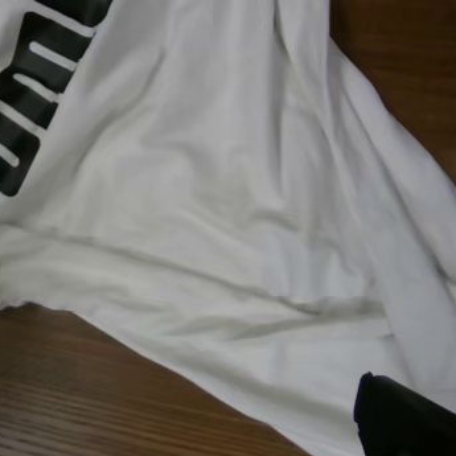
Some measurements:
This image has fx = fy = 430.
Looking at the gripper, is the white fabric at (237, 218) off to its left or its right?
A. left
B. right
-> B
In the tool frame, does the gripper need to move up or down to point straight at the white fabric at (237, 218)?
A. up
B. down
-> B
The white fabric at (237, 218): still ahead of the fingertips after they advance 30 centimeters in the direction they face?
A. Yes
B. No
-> B
